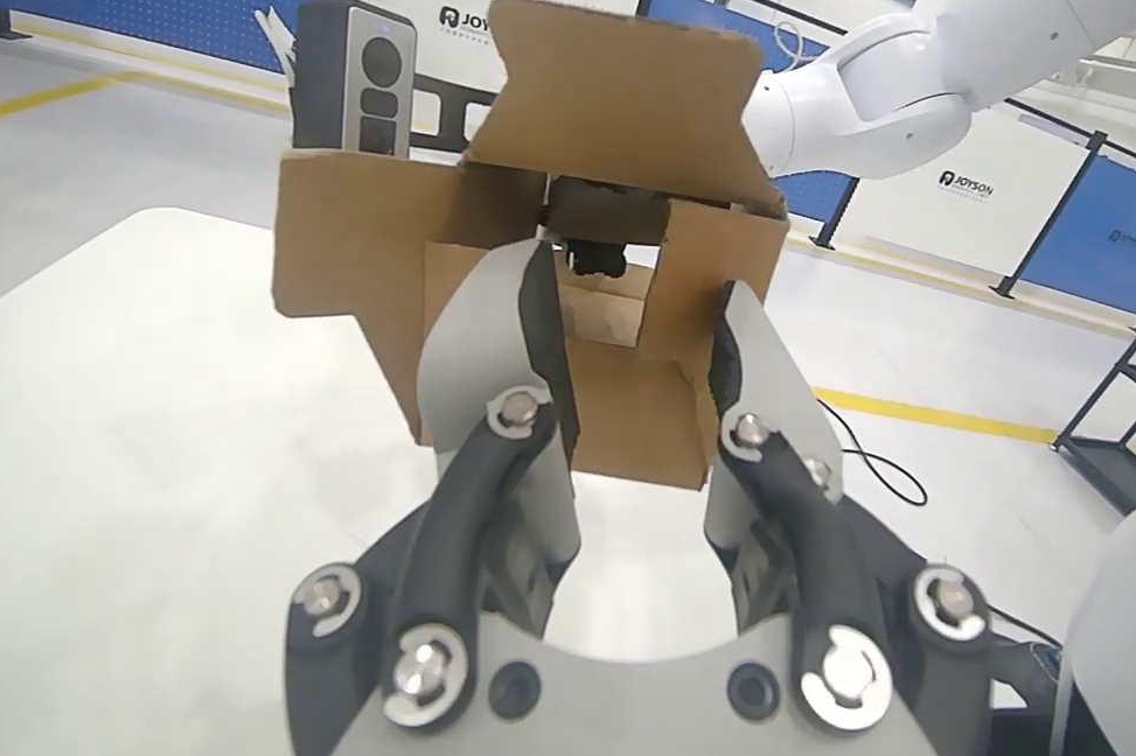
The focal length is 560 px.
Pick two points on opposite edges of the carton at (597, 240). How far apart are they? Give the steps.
True span ~ 10.7 cm
Endpoints: (279, 188), (772, 270)
Span in the image = sqrt((772 - 279)**2 + (270 - 188)**2) = 500 px
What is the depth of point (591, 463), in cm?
14.8
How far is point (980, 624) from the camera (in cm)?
6.5
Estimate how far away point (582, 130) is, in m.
0.10
